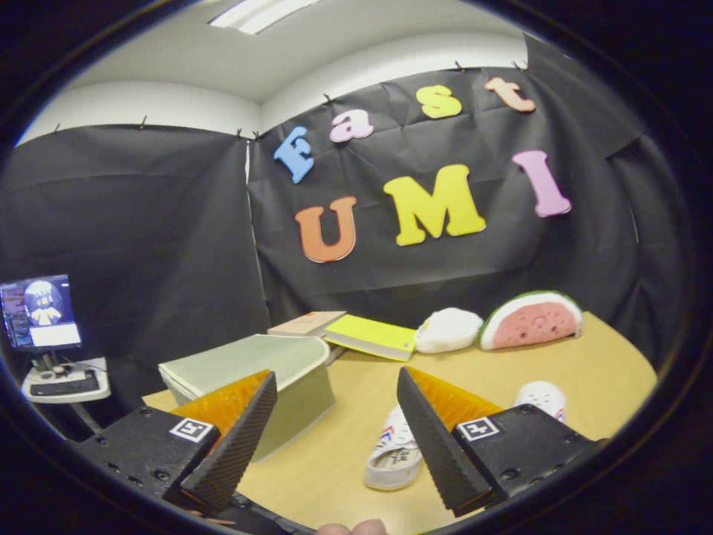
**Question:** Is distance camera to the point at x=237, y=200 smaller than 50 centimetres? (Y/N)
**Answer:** N.

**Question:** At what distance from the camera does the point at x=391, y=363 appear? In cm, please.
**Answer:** Around 57.3 centimetres.

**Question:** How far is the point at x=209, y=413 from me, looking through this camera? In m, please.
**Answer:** Around 0.075 metres.

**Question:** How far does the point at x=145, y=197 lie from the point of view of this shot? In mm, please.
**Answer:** Around 779 millimetres.

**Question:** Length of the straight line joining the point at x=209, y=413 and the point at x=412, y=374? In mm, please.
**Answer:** Around 120 millimetres.

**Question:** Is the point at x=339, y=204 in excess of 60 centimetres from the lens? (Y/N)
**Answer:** Y.

